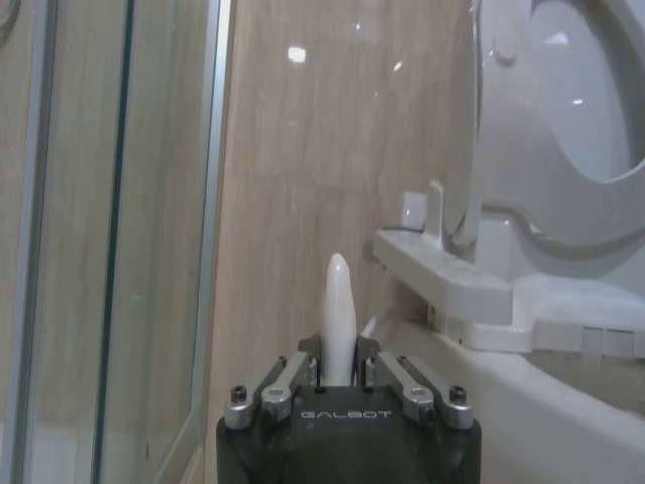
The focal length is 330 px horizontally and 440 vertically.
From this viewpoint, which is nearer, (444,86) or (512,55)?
(512,55)

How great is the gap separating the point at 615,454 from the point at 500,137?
297mm

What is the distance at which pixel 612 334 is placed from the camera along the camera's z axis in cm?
44.5

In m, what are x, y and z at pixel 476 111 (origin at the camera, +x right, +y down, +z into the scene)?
(0.205, -0.139, 0.437)

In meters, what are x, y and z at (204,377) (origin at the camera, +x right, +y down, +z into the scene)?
(-0.244, 0.195, 0.665)

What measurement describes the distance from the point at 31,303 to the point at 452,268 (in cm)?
40.5

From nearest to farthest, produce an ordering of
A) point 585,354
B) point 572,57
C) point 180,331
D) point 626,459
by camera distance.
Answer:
point 626,459
point 585,354
point 572,57
point 180,331

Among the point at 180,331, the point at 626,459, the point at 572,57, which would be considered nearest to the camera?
the point at 626,459

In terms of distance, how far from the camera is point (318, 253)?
2.364 ft

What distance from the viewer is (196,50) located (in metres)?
0.655

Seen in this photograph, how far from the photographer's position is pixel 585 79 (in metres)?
0.540

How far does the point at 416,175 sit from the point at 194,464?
0.670 metres

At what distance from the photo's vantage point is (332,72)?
0.749m

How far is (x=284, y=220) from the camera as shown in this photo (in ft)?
2.341

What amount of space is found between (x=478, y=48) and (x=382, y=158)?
316 mm

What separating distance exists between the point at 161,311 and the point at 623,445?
2.157 ft

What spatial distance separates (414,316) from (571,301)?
227mm

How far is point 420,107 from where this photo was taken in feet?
2.556

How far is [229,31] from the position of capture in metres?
0.717

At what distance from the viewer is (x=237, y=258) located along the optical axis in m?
0.693

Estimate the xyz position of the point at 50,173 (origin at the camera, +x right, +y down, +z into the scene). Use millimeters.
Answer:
(-254, -53, 303)

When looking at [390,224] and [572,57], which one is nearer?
[572,57]

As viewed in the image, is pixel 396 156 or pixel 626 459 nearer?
pixel 626 459
